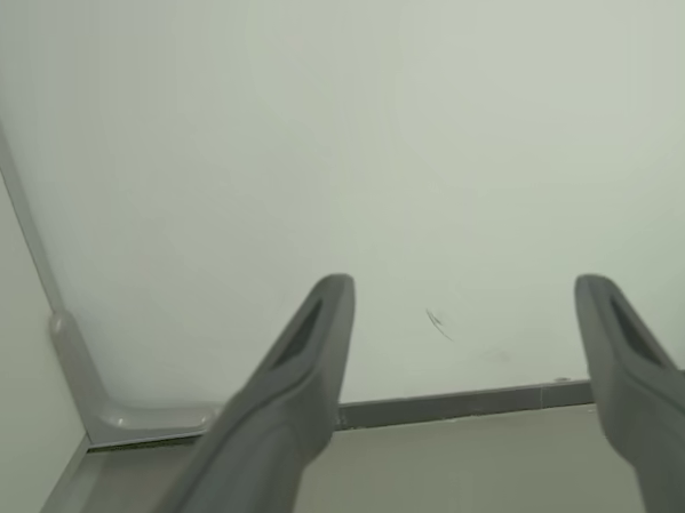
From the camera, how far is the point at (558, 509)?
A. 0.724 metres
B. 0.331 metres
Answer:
A
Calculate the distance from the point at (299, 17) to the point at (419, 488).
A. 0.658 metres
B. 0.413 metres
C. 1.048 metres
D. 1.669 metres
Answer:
A
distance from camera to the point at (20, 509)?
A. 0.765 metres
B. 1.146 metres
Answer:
A
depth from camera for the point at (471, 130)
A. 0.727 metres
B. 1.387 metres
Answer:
A
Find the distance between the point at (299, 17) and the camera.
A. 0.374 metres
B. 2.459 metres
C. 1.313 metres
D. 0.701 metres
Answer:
D
